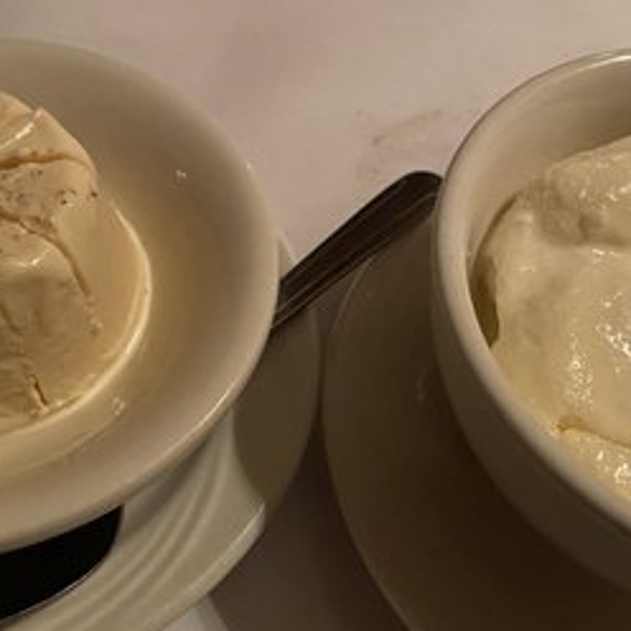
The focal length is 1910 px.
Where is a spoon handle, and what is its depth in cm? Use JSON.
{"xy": [357, 240], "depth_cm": 43.8}
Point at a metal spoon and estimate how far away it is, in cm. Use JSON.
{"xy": [90, 543], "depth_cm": 39.3}
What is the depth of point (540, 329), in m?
0.389
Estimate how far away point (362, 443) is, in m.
0.412
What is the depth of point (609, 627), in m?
0.391
